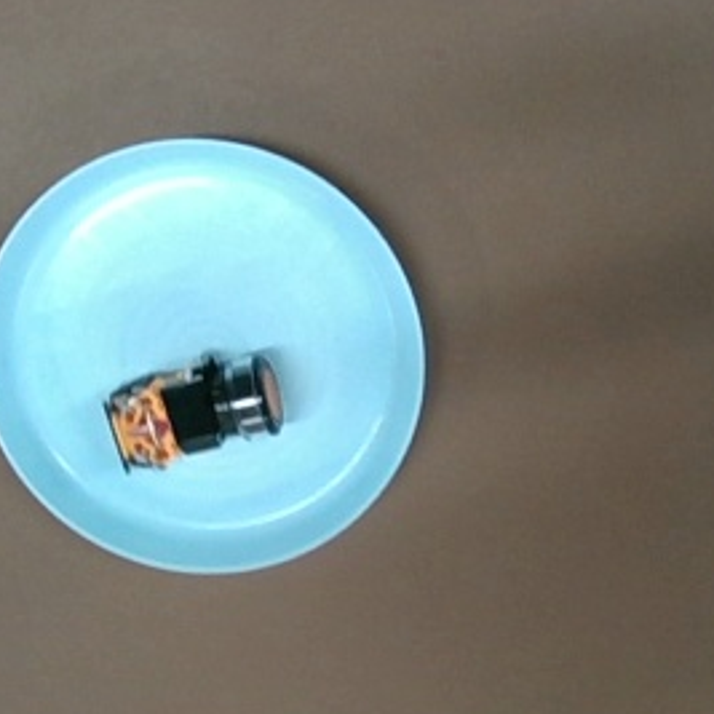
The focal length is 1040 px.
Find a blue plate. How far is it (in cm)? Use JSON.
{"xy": [172, 252], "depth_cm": 42.9}
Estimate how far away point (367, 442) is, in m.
0.45
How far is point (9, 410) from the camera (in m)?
0.44
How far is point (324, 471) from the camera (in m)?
0.46
